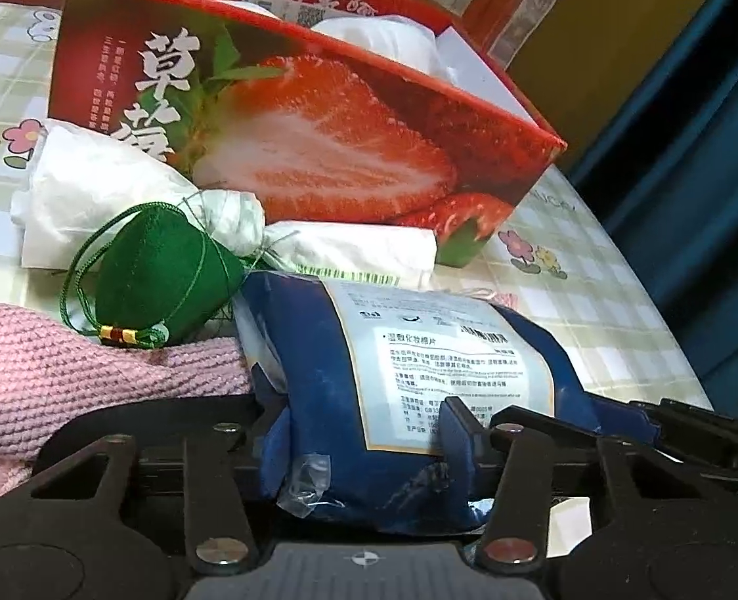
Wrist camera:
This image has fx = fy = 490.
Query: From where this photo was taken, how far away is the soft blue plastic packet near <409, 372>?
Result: 16.4 cm
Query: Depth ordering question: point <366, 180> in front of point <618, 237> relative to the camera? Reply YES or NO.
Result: YES
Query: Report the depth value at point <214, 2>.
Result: 18.6 cm
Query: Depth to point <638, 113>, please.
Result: 71.5 cm
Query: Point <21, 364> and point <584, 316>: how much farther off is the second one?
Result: 27.6 cm
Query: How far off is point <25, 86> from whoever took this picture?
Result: 27.6 cm
